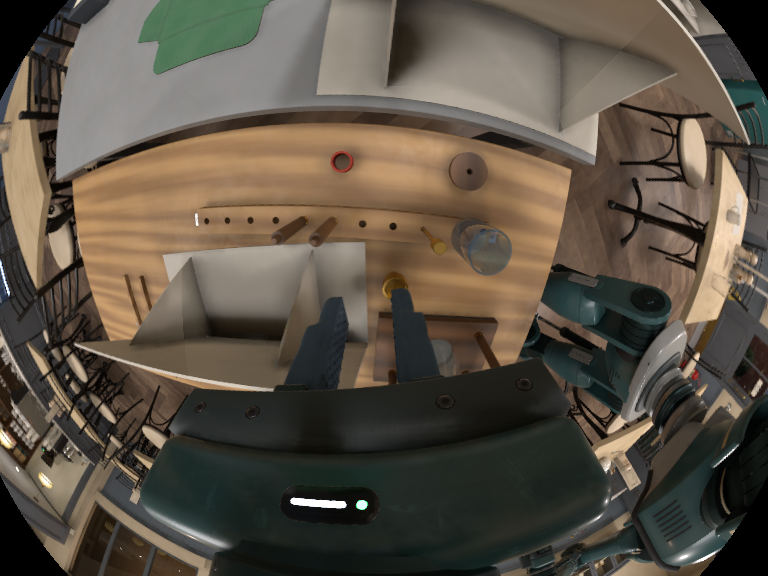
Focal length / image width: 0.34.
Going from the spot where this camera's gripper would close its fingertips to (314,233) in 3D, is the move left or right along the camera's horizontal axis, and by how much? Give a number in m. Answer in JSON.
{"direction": "left", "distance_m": 0.064}

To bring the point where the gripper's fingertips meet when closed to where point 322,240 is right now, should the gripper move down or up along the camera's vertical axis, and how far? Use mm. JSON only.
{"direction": "up", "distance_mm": 62}

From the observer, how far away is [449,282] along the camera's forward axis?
428mm

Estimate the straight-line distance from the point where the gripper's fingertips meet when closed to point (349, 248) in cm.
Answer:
25.9

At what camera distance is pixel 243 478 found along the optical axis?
0.039m

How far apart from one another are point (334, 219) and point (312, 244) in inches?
4.11

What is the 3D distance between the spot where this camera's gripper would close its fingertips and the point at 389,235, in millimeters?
235

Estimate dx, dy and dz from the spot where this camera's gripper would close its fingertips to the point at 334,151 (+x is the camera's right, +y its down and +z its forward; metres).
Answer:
(-0.063, -0.211, 0.183)

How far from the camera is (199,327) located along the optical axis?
0.413m

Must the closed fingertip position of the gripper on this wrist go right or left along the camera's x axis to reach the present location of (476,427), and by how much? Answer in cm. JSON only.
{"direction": "right", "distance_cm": 2.9}

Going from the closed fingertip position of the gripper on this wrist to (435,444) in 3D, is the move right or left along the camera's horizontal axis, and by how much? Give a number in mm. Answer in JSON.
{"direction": "right", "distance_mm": 20}

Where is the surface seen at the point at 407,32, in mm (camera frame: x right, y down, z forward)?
(30, -324, 210)

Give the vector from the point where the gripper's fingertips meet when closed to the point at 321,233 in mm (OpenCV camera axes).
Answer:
(-58, -70, 114)

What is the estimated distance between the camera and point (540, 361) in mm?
60

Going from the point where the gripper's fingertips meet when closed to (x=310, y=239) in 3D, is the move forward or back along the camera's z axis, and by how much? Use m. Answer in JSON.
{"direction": "forward", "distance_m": 0.104}

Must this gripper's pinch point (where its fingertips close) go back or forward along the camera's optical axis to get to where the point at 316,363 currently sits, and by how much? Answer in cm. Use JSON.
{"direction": "back", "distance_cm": 5.7}

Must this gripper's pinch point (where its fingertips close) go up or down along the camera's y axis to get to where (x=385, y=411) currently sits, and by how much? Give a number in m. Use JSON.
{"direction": "down", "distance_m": 0.017}

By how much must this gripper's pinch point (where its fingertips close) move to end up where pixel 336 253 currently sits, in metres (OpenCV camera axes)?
(-0.066, -0.066, 0.247)
